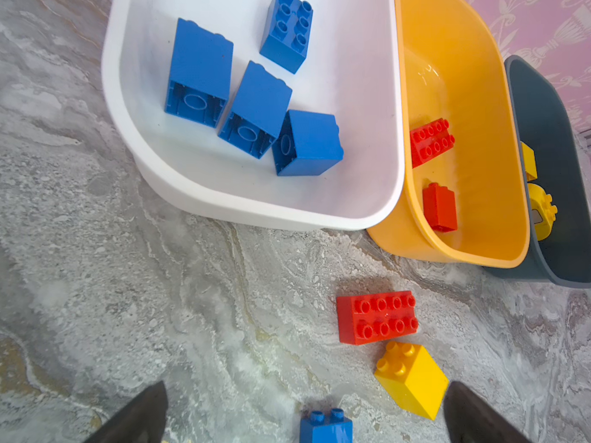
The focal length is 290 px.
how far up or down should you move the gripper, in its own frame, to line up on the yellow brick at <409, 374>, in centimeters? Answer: down 8.7
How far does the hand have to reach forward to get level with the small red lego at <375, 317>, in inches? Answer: 4.0
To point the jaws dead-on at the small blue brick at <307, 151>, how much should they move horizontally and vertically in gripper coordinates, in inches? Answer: right 0.1 and up 1.9
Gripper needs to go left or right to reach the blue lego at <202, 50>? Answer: left
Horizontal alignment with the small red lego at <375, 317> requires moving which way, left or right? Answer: right
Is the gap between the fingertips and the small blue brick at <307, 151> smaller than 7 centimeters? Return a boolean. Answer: False
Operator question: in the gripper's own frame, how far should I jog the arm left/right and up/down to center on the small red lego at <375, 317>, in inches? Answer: right 2.1 and down 2.4
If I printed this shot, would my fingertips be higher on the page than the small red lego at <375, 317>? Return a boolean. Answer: False
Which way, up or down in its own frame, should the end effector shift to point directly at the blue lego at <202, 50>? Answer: up
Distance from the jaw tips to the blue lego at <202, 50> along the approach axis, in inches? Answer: 5.1
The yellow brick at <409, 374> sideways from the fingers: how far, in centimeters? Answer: right 7.5
